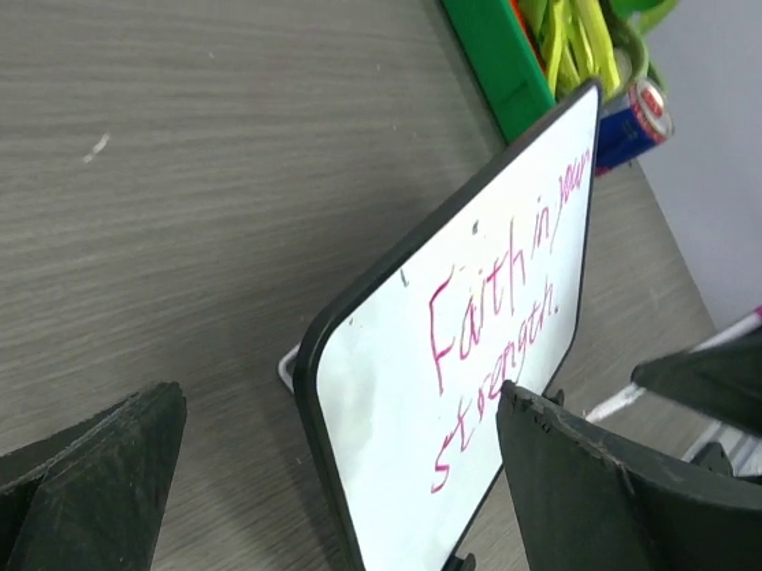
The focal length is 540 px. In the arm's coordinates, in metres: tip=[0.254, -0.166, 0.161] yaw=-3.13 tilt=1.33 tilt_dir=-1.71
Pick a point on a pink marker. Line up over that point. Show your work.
Pink marker: pixel (728, 335)
Spot straight below the gripper: (310, 409)
Offset right in the image ~ 0.298 m
Offset up in the image ~ 0.090 m
Image right, in the arm's axes = (cos(yaw), sin(yaw)) = (cos(-3.13), sin(-3.13)) = (-1.000, -0.012)
Image up, in the arm's axes = (-sin(yaw), cos(yaw)) = (0.012, -1.000)
Move = offset right * image right + offset up * image up = 0.298 * (-1.000, -0.012) + 0.090 * (0.012, -1.000) = (-0.297, -0.094) m
Goal = tip + move = (0.254, -0.166) + (-0.297, -0.094) = (-0.043, -0.260) m
Length of the move = sqrt((-0.297)**2 + (-0.094)**2) = 0.312 m
Lined up before the move (within 0.02 m)? 0.312 >= 0.02, so no
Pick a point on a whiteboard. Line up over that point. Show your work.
Whiteboard: pixel (467, 308)
Spot straight below the gripper: (310, 409)
Offset right in the image ~ 0.087 m
Offset up in the image ~ 0.063 m
Image right, in the arm's axes = (cos(yaw), sin(yaw)) = (cos(-3.13), sin(-3.13)) = (-1.000, -0.012)
Image up, in the arm's axes = (-sin(yaw), cos(yaw)) = (0.012, -1.000)
Move = offset right * image right + offset up * image up = 0.087 * (-1.000, -0.012) + 0.063 * (0.012, -1.000) = (-0.086, -0.064) m
Goal = tip + move = (0.254, -0.166) + (-0.086, -0.064) = (0.168, -0.230) m
Length of the move = sqrt((-0.086)**2 + (-0.064)**2) = 0.107 m
Lined up before the move (within 0.02 m)? 0.107 >= 0.02, so no
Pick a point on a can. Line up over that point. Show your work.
Can: pixel (634, 122)
Spot straight below the gripper: (310, 409)
Offset right in the image ~ 0.268 m
Offset up in the image ~ 0.259 m
Image right, in the arm's axes = (cos(yaw), sin(yaw)) = (cos(-3.13), sin(-3.13)) = (-1.000, -0.012)
Image up, in the arm's axes = (-sin(yaw), cos(yaw)) = (0.012, -1.000)
Move = offset right * image right + offset up * image up = 0.268 * (-1.000, -0.012) + 0.259 * (0.012, -1.000) = (-0.265, -0.262) m
Goal = tip + move = (0.254, -0.166) + (-0.265, -0.262) = (-0.011, -0.428) m
Length of the move = sqrt((-0.265)**2 + (-0.262)**2) = 0.373 m
Lined up before the move (within 0.02 m)? 0.373 >= 0.02, so no
